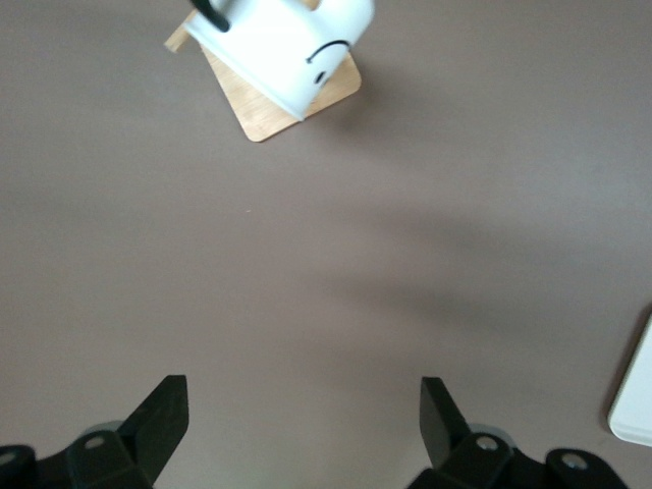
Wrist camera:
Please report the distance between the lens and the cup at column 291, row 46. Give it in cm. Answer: 22.7
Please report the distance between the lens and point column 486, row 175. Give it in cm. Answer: 51.5
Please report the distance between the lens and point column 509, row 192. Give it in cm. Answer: 51.8
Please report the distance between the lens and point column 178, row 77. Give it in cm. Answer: 50.3
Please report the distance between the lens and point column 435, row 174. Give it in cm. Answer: 51.7
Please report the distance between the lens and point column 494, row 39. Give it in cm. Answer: 47.9
